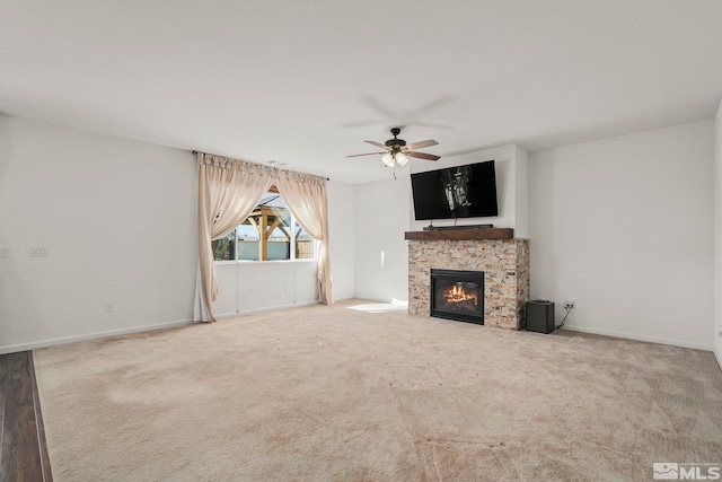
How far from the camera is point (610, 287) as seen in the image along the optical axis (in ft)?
15.5

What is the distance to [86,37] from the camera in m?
2.49

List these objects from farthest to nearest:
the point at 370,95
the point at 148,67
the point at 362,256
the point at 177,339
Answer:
1. the point at 362,256
2. the point at 177,339
3. the point at 370,95
4. the point at 148,67

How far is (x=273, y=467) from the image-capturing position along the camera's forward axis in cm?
193

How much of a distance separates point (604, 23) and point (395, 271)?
5.40 m

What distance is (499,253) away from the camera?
17.0ft

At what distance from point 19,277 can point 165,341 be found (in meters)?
1.70

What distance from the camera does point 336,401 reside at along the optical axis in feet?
8.98

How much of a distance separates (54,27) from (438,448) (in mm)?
3593

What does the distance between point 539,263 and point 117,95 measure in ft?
18.4

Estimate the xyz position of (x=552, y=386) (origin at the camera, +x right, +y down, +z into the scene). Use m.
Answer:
(1.58, 1.21, 2.99)

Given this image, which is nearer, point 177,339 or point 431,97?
point 431,97

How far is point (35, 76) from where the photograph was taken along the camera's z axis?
305 cm

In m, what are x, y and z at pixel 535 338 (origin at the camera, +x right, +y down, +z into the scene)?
(2.21, 1.23, 4.58)

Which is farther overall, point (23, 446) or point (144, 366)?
point (144, 366)

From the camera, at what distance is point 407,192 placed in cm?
707

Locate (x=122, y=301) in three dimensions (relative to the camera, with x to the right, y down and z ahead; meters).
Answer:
(-3.16, 0.81, 4.79)

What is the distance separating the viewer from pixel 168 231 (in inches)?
206

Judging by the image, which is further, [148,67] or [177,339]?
[177,339]

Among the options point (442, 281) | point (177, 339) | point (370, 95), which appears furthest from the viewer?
point (442, 281)

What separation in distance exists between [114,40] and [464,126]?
3.46 m

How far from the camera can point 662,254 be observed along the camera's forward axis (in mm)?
4355

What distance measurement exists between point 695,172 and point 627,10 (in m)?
3.04
